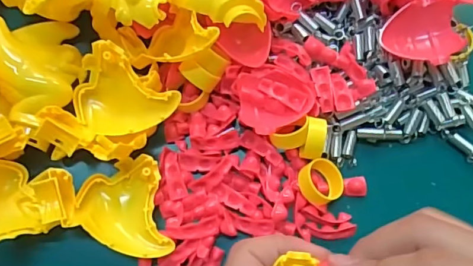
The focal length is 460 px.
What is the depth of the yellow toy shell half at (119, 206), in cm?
26.5
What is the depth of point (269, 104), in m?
0.272
